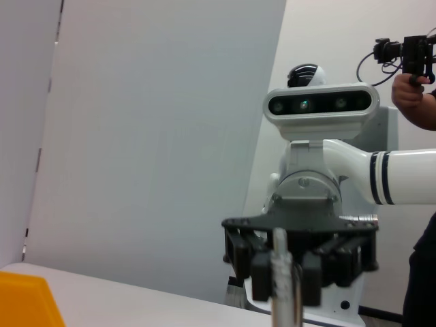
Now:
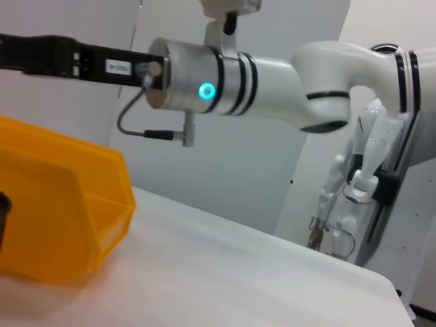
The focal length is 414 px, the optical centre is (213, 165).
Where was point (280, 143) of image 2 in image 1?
[222, 199]
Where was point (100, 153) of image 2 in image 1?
[17, 285]
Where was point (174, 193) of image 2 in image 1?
[112, 268]
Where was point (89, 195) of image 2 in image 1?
out of view
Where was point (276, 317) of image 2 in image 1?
out of view
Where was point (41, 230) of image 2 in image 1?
out of view
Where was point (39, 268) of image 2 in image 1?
out of view
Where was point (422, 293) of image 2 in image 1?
[366, 293]
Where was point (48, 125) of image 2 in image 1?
out of view
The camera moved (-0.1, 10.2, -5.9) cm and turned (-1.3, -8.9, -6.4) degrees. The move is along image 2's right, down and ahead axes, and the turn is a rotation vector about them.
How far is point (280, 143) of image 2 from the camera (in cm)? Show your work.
Same point in image 1: (222, 199)
Lens distortion: small
Without the rotation = (222, 199) rotated by (1.3, 8.9, 6.4) degrees = (283, 194)
Shift in y = 194 - 143 = 51 px
Pixels from centre = 194 - 165 = 29 px
Depth = (focal length × move down - pixels from centre × move ahead) / shift = (414 × 10.2 - 29 × (-5.9)) / 51 = (4222.8 - (-171.1)) / 51 = 4393.9 / 51 = 86.2 cm
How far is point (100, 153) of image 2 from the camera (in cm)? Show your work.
Same point in image 1: (17, 285)
Lens distortion: small
Without the rotation = (17, 285) rotated by (1.3, 8.9, 6.4) degrees = (81, 250)
Shift in y = 250 - 153 = 97 px
Pixels from centre = 250 - 165 = 85 px
Depth = (focal length × move down - pixels from centre × move ahead) / shift = (414 × 10.2 - 85 × (-5.9)) / 97 = (4222.8 - (-501.5)) / 97 = 4724.3 / 97 = 48.7 cm
